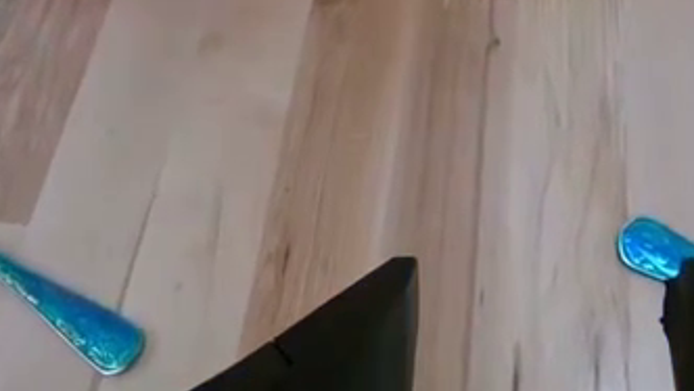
> Camera-to-surface at (128, 214) range?
A: 27 cm
B: 17 cm
A
> What is the direct line distance between the surface at (287, 67) and the surface at (42, 291)?
A: 12 cm
B: 24 cm
A
> I want to know how far the surface at (287, 67) is from the camera.
A: 28 cm
B: 19 cm
A
